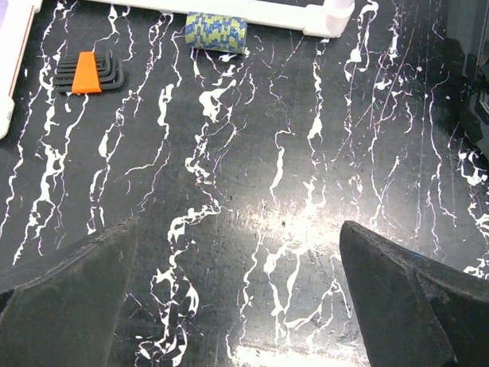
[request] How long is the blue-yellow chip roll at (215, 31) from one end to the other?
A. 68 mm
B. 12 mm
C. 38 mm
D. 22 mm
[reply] A. 68 mm
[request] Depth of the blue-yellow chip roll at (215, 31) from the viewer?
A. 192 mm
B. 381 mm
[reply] B. 381 mm
